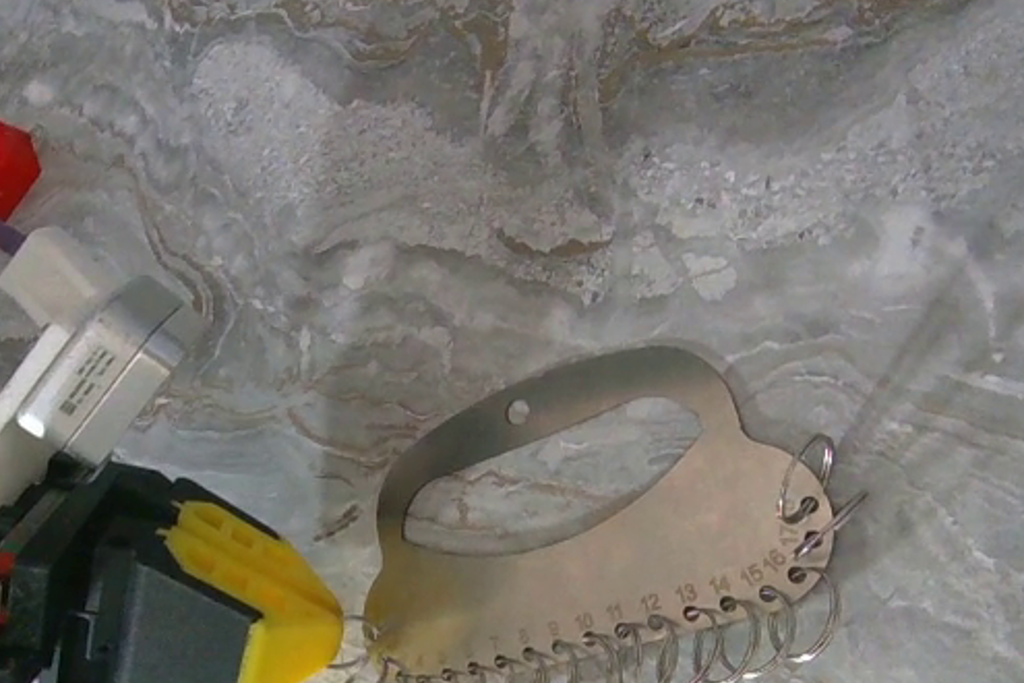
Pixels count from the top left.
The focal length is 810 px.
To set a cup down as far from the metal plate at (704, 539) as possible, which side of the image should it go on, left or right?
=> Left
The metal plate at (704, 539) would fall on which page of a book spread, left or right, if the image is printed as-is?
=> Right
